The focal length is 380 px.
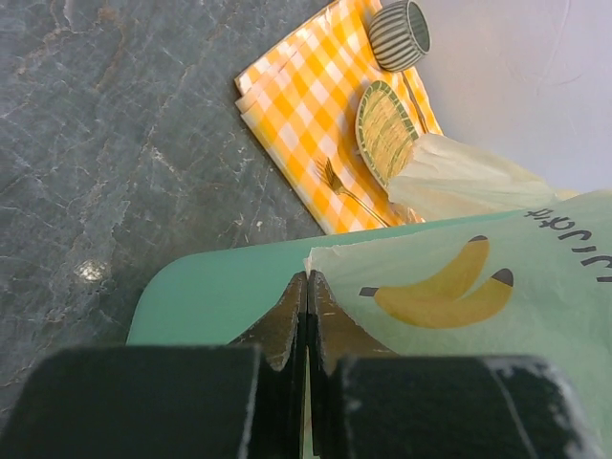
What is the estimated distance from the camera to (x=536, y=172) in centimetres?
82.5

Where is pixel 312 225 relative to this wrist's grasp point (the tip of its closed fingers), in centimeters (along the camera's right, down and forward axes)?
(0.3, -2.5, 29.2)

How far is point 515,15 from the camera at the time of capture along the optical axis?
63.1 centimetres

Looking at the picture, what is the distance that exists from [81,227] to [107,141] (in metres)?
0.07

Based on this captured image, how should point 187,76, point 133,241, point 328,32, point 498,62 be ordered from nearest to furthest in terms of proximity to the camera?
point 133,241, point 187,76, point 328,32, point 498,62

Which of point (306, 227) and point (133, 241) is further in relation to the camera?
point (306, 227)

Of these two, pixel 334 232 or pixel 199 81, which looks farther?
pixel 334 232

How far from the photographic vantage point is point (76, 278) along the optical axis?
9.84 inches

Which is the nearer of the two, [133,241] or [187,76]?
[133,241]

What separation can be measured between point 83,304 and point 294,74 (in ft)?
1.11

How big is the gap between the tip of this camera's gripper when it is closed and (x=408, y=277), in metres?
0.04

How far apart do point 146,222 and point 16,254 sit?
0.09 meters

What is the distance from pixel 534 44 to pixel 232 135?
59.3cm

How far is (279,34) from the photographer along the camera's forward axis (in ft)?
1.48

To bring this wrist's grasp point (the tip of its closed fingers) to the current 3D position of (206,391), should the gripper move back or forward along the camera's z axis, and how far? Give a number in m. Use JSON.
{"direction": "back", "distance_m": 0.118}

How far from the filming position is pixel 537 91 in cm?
70.4

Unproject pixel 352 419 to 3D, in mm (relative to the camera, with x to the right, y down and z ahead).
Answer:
(3, 16, 32)

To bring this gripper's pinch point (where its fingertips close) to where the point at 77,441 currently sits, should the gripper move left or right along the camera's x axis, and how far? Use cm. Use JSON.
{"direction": "left", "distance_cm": 1.6}

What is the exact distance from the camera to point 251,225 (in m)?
0.37

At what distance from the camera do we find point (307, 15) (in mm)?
500

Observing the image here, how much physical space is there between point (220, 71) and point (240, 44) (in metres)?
0.05

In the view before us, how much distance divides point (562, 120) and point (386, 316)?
0.79 meters

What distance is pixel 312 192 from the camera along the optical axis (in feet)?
1.44

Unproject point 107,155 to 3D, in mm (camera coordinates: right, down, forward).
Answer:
(-152, -56, 277)

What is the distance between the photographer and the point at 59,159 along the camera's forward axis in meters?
0.25

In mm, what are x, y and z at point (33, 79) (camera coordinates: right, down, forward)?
(-186, -101, 248)

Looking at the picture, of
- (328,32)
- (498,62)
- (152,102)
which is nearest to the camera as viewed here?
(152,102)
